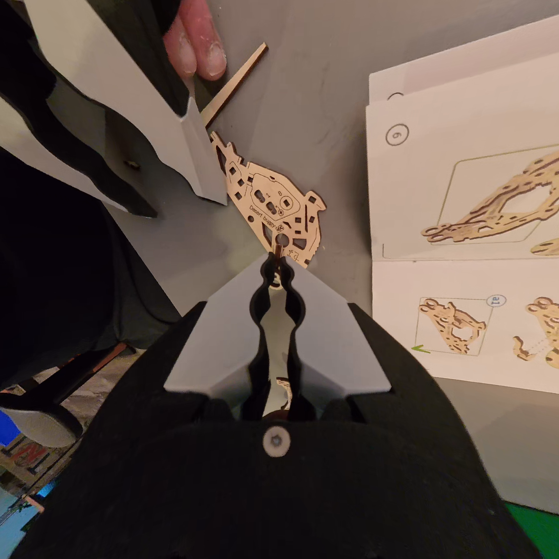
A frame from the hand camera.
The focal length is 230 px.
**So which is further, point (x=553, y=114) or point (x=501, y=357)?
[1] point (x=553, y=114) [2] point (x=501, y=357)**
[2]

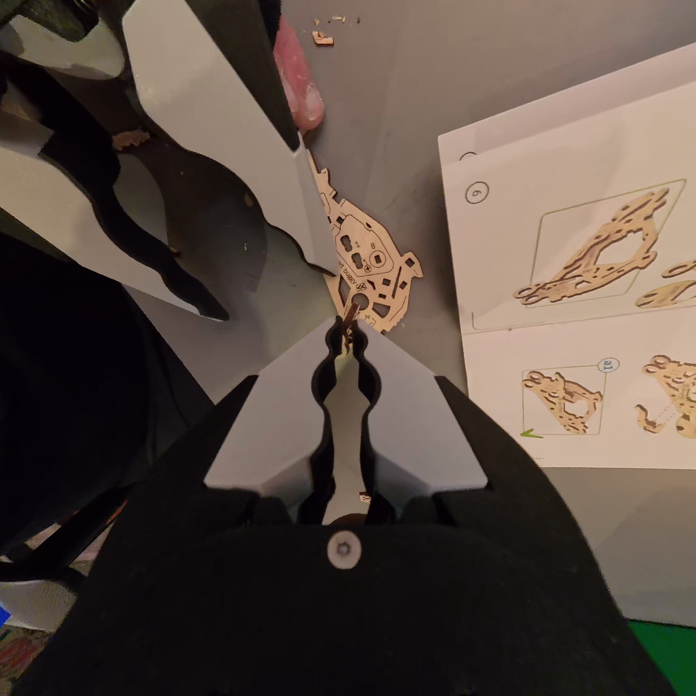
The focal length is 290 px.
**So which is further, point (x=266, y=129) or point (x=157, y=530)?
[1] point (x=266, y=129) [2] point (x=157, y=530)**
[1]

